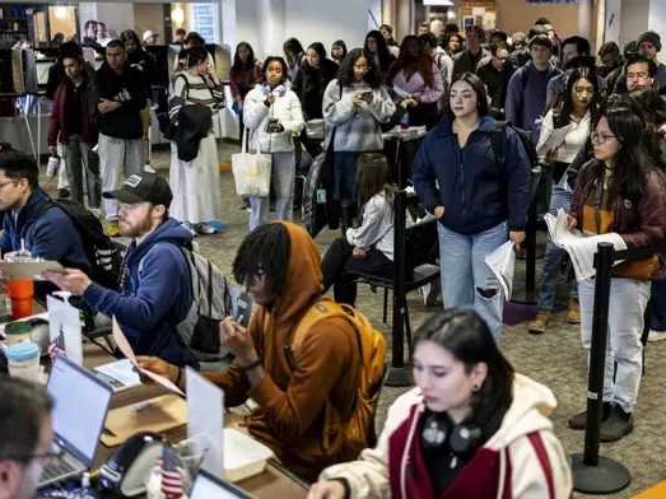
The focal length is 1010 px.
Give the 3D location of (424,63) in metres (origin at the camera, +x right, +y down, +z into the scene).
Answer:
(0.85, -1.73, 9.39)

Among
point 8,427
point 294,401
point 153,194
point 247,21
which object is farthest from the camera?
point 247,21

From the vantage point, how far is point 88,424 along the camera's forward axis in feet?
8.54

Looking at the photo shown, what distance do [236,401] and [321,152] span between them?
538cm

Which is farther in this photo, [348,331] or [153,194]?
[153,194]

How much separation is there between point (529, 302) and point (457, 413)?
4.25m

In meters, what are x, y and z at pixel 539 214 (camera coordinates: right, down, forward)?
(1.37, -0.23, 6.70)

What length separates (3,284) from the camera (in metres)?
3.84

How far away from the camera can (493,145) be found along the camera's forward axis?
15.7ft

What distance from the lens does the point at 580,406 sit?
15.6 feet

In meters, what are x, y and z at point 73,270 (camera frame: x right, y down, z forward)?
(-0.92, 0.07, 3.59)

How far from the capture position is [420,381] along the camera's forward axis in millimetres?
2258

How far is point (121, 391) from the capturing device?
3142mm

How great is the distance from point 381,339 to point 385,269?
8.20ft

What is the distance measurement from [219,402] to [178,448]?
0.72 feet

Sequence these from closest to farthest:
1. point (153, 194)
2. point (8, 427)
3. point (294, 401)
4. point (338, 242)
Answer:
point (8, 427), point (294, 401), point (153, 194), point (338, 242)

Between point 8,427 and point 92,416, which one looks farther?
point 92,416

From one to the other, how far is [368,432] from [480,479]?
0.81 metres

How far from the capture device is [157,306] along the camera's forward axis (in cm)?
355

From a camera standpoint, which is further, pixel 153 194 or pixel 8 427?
pixel 153 194

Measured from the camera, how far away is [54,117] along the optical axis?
8915 mm

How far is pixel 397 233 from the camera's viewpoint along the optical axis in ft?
16.1

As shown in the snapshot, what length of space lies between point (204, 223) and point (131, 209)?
4.54 metres
